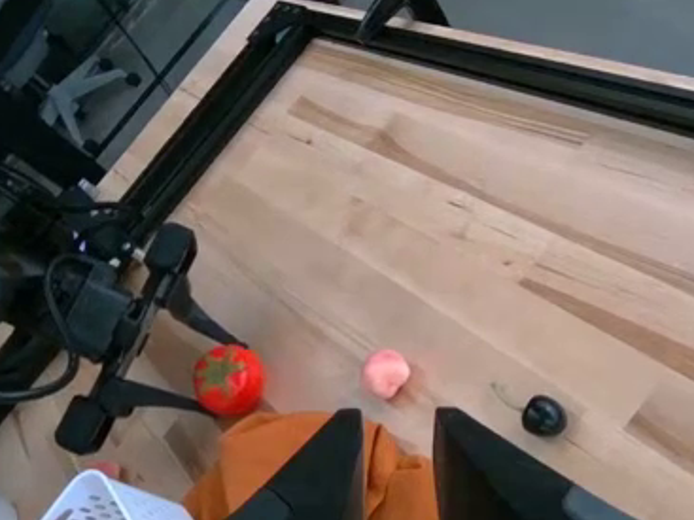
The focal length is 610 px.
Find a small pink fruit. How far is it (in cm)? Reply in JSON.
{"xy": [386, 371], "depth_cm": 41.7}
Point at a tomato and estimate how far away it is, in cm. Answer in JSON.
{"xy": [227, 373], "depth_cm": 47.0}
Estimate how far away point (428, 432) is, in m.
0.401
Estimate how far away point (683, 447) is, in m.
0.322
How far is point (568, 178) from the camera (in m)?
0.433
